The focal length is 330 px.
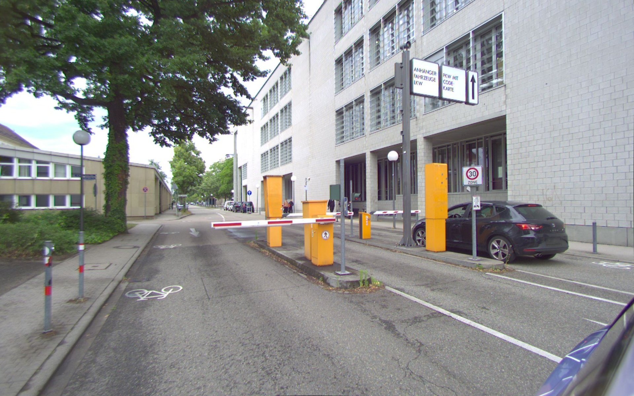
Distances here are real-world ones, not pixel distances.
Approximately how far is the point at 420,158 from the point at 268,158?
3257cm

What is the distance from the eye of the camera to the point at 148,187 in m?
31.6

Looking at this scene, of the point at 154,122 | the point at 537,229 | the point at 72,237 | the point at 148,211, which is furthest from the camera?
the point at 148,211

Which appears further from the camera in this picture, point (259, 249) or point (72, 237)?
point (72, 237)

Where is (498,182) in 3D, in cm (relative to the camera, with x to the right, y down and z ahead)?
(1028, -64, 1813)

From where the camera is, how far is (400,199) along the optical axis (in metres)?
23.9

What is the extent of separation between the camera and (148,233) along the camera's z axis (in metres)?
15.5

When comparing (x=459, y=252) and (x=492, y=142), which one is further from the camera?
(x=492, y=142)

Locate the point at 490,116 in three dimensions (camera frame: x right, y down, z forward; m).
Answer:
(7.63, -3.20, 14.11)

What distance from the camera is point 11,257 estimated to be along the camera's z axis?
772 centimetres

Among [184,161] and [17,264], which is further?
[184,161]

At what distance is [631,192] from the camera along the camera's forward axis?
31.9 ft

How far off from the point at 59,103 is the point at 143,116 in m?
3.86

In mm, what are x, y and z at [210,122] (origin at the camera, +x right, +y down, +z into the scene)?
(-6587, -4463, 21185)

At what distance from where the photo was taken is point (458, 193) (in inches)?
745

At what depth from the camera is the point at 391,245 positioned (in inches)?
378

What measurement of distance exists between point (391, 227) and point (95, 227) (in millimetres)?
13741

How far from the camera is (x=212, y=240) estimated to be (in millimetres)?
12686

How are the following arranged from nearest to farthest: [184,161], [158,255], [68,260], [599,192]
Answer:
[68,260], [158,255], [599,192], [184,161]

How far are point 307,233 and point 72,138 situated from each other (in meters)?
9.83

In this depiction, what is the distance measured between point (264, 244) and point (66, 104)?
579 inches

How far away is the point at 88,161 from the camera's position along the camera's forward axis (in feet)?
97.6

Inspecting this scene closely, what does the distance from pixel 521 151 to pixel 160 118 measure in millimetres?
19126
